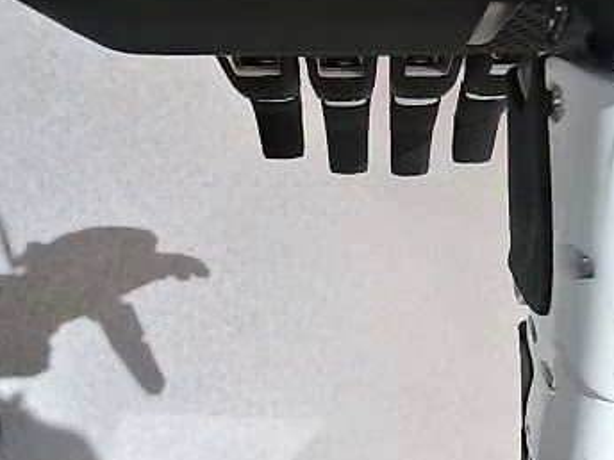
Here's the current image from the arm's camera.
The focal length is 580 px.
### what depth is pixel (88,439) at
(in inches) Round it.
about 23 inches

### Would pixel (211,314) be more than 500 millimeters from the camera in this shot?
yep

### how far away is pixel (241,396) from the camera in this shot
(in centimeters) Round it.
about 65 centimeters

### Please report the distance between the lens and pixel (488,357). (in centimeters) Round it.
about 83 centimeters

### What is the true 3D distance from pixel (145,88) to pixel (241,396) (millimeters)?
about 364 millimeters

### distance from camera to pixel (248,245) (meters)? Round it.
about 0.71 meters

